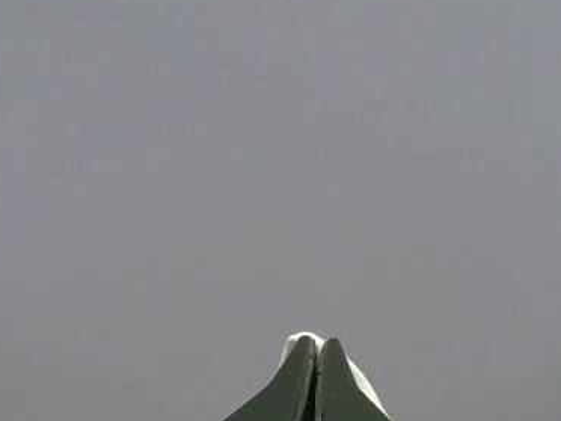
### Range to pixel (364, 270)? No need to be exact. Write numbers in words.
Sixty-six centimetres.

### depth check: pixel (284, 334) vs pixel (14, 32), which is farther
Pixel (284, 334).

### Check which of pixel (169, 62) and pixel (515, 85) is farther from the camera.
Pixel (515, 85).

